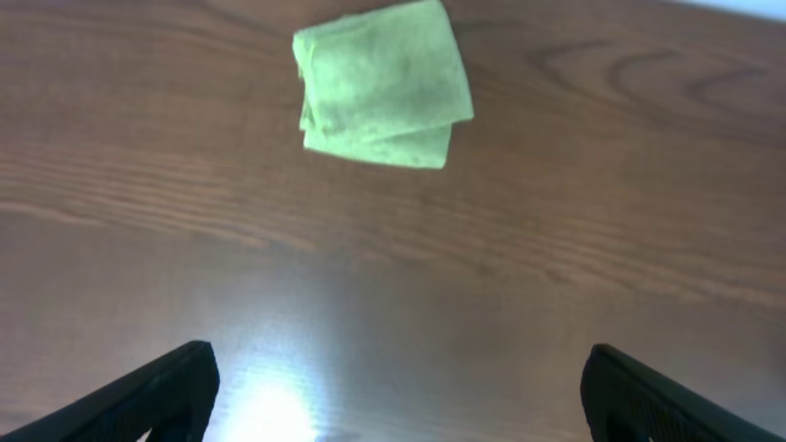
In its own camera frame, must the tool tip rise or drop to point straight at the cloth at 377,57? Seen from the hand camera, aiming at the cloth at 377,57 calls for a shift up.
Is the cloth at 377,57 leftwards compared to the claw? Yes or no? yes
Distance the end effector must still advance to come level with the cloth at 377,57? No need to be exact. The along-axis distance from the fingertips to the cloth at 377,57 works out to 345mm.
